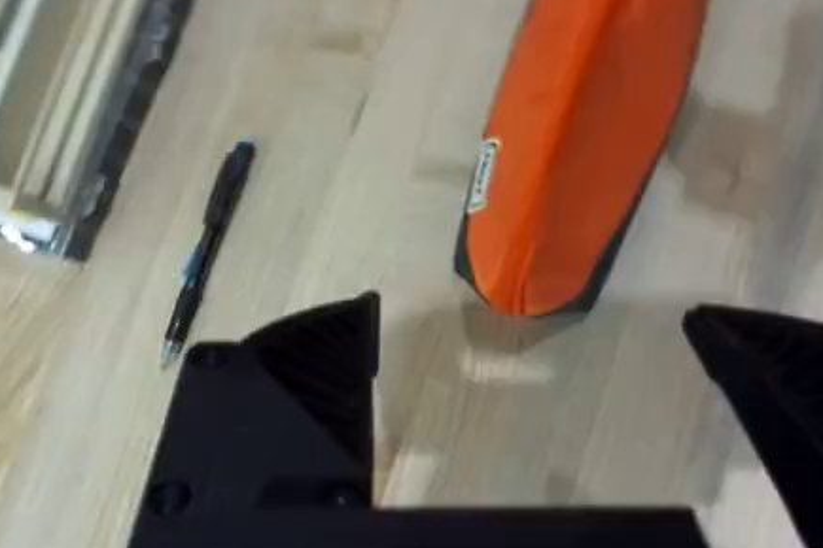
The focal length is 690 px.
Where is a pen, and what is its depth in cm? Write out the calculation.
Location: (210, 246)
Endpoints: (163, 361), (246, 140)
Span in pixels = √((246 − 163)² + (361 − 140)²) = 236 px
Actual span ≈ 14.2 cm
Distance = focal length × actual span ÷ span in pixels = 690 × 14.2 ÷ 236 = 41.5 cm
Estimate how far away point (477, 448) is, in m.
0.37
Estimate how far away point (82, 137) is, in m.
0.40
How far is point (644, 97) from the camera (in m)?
0.32
